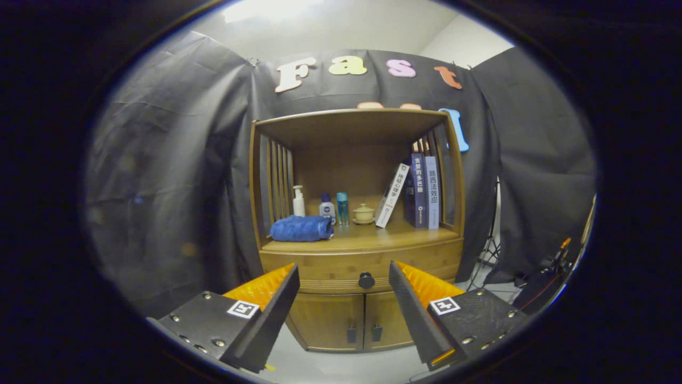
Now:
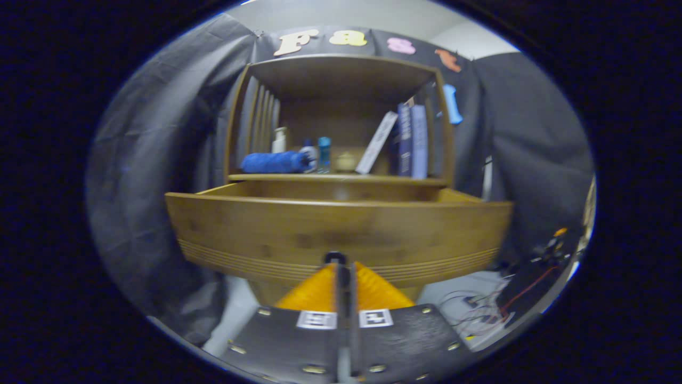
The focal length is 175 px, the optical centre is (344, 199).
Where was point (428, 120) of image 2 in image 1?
[439, 171]
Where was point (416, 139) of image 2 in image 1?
[430, 193]
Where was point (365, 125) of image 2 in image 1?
[378, 169]
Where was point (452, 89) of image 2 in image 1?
[456, 116]
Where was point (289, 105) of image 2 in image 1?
[301, 153]
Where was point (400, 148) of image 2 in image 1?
[415, 200]
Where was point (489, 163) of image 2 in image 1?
[498, 183]
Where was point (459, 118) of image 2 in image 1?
[466, 146]
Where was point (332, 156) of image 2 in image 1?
[350, 209]
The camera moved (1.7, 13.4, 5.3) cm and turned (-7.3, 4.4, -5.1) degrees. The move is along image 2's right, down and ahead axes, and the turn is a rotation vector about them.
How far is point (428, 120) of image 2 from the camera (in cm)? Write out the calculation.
Match in image 1: (439, 171)
Lens distortion: too large to triangulate
Depth ≈ 43.3 cm
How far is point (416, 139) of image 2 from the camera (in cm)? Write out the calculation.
Match in image 1: (430, 193)
Lens distortion: too large to triangulate
Depth ≈ 44.4 cm
